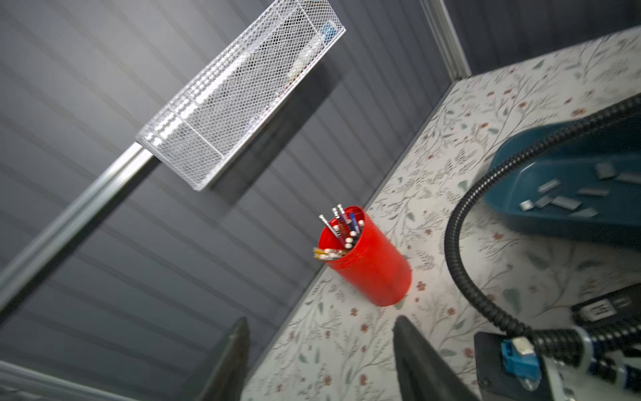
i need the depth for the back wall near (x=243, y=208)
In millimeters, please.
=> 515
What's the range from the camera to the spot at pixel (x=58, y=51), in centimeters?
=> 34.9
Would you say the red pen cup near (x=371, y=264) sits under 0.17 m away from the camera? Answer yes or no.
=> No.
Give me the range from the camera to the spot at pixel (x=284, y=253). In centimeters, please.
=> 58.1
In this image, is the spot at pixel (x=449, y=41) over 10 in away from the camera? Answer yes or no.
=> Yes.
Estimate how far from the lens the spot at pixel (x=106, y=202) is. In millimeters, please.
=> 388
